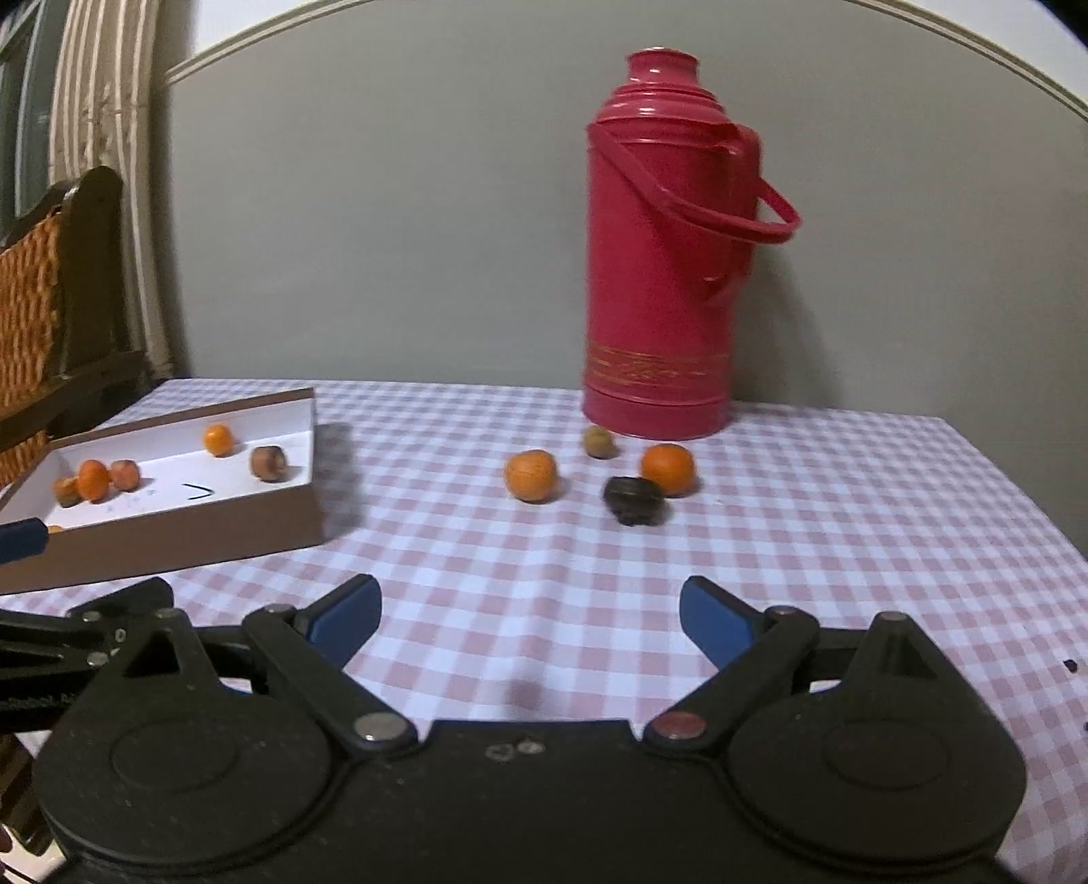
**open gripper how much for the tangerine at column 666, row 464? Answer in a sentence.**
The tangerine at column 666, row 464 is approximately 41 mm in width.

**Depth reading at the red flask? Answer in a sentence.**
The red flask sits 392 mm from the camera.

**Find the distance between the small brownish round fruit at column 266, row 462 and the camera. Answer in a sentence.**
In camera coordinates, the small brownish round fruit at column 266, row 462 has a depth of 376 mm.

